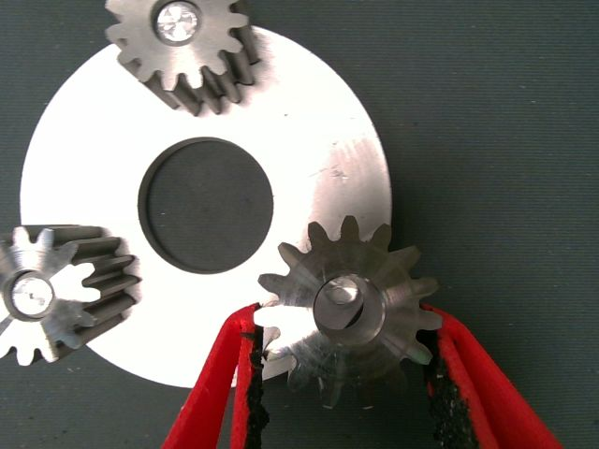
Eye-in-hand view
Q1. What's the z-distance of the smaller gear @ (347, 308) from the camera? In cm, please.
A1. 7.9

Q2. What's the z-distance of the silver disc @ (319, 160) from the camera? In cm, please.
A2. 13.6

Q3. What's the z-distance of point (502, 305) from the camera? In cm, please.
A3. 14.7

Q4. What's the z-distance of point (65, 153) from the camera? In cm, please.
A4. 13.4

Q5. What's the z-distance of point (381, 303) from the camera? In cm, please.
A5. 7.8

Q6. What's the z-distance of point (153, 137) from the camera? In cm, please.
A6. 13.5

